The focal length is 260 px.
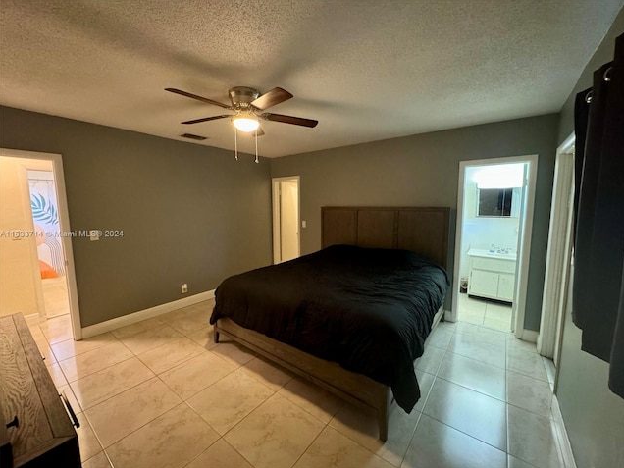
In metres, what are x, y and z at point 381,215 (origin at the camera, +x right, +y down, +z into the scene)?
(1.02, -0.28, 3.75)

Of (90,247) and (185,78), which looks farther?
(90,247)

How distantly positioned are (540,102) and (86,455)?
173 inches

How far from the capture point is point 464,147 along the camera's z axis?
10.2ft

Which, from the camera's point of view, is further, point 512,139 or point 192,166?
point 192,166

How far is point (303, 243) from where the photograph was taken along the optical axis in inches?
190

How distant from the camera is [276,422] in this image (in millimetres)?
1833

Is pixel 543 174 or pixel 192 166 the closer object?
pixel 543 174

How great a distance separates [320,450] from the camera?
63.7 inches

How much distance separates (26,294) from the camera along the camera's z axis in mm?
3382

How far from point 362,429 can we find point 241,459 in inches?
31.8

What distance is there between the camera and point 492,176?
4.04 meters

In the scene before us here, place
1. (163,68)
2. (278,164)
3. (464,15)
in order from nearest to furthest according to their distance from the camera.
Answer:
(464,15)
(163,68)
(278,164)

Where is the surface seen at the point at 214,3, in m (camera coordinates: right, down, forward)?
(-0.46, -1.08, 1.20)

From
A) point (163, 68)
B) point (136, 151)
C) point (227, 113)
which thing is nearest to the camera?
point (163, 68)

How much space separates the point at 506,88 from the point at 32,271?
5.74 metres

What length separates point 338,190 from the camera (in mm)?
4247

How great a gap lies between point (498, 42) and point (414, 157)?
1998mm

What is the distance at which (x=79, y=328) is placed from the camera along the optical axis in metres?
2.92

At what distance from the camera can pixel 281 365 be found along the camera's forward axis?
2340mm

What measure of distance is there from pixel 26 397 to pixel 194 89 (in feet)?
6.92

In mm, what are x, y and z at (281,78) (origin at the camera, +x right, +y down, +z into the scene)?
(-229, -1149, 1892)

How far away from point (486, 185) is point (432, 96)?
8.63 feet
